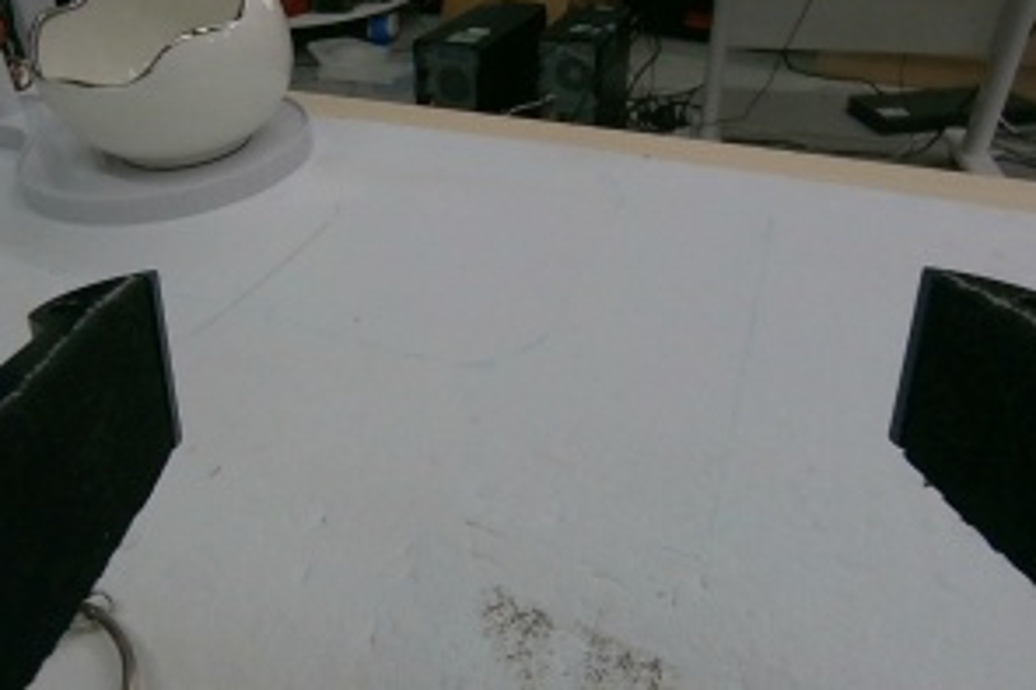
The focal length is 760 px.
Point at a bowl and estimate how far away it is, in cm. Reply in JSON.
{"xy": [120, 33], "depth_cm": 44.5}
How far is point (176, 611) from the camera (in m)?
0.202
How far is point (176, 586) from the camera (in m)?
0.208
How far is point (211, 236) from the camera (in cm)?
37.4
